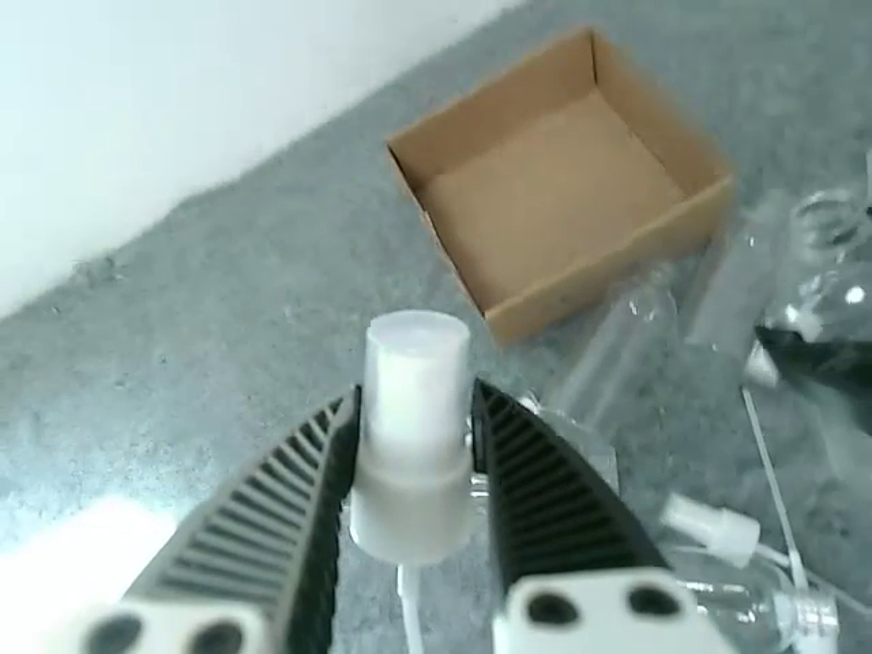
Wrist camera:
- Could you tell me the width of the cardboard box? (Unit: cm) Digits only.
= 17.7
